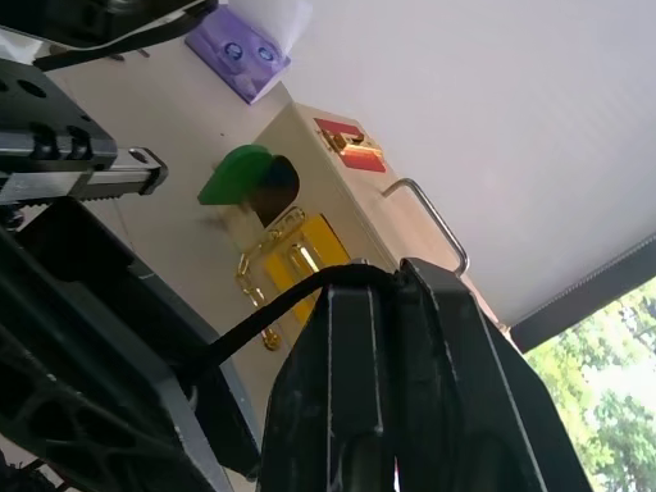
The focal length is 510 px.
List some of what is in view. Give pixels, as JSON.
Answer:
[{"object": "cord", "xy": [269, 310]}]

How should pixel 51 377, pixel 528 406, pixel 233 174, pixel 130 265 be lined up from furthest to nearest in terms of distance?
pixel 233 174
pixel 130 265
pixel 51 377
pixel 528 406

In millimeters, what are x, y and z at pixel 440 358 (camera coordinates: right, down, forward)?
(15, 15, 66)

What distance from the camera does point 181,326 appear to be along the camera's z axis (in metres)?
0.129

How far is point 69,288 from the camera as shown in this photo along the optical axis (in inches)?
3.71

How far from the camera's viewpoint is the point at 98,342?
88mm

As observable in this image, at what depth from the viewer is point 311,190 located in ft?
1.328

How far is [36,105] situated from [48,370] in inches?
2.29

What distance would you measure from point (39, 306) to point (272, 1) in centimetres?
60.2

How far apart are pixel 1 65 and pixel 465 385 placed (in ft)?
0.377

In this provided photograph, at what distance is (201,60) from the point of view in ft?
2.091

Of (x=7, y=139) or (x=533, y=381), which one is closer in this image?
(x=533, y=381)

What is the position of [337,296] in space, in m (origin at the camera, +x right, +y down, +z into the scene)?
(0.002, 0.008, 0.078)

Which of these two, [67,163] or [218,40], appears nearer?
[67,163]

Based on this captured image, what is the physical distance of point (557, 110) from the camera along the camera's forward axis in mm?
754

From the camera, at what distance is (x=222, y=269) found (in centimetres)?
42.5

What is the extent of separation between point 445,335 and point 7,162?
0.278 feet

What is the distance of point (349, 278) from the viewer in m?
0.085
